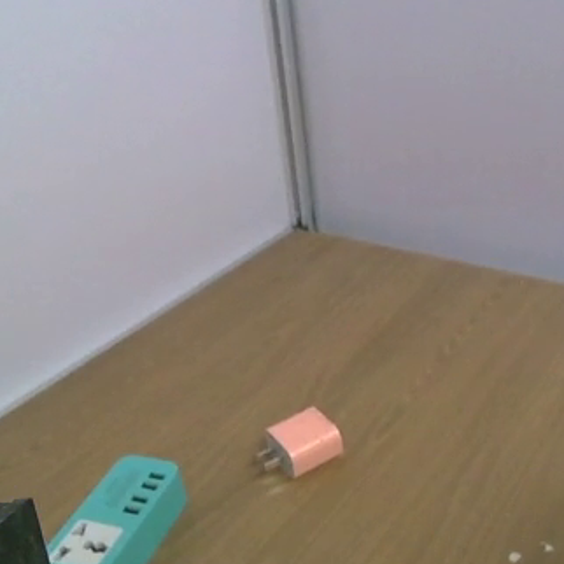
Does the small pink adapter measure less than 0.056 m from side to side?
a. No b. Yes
b
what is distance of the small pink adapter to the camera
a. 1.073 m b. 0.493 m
b
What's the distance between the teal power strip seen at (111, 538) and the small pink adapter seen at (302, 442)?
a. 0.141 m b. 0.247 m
a
